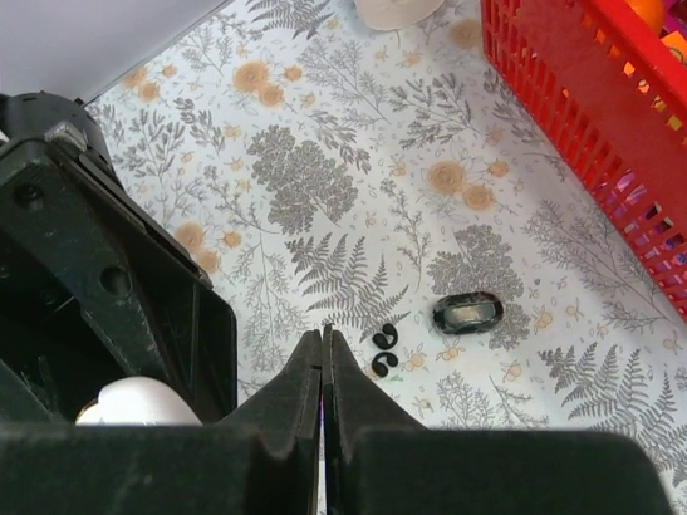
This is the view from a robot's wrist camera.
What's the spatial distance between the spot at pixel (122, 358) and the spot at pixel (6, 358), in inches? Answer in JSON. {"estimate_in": 1.4}
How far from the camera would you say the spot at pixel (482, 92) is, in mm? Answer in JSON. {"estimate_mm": 562}
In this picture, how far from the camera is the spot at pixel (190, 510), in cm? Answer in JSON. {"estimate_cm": 3.0}
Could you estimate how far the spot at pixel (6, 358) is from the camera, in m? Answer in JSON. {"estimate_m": 0.147}
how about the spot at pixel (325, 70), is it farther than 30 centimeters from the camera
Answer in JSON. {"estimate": true}
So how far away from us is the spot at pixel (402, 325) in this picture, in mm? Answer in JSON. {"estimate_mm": 508}
